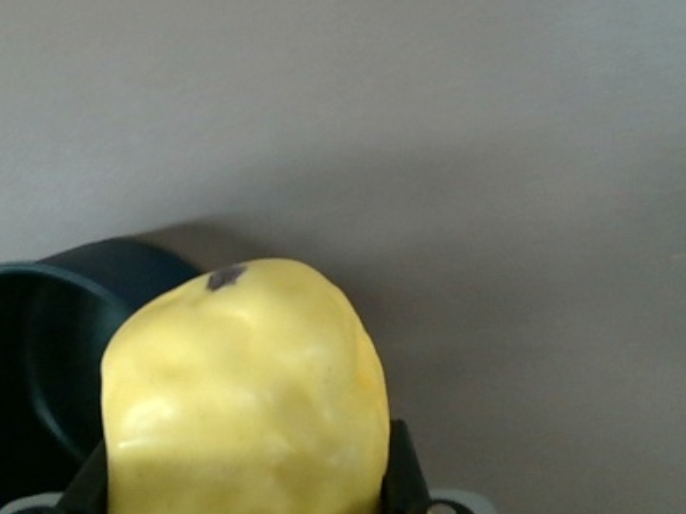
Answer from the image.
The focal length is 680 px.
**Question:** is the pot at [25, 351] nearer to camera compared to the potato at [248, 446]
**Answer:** no

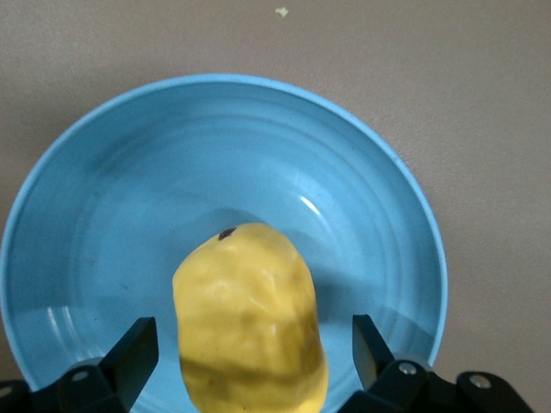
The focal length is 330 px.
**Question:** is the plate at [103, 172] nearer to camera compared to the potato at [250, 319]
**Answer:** no

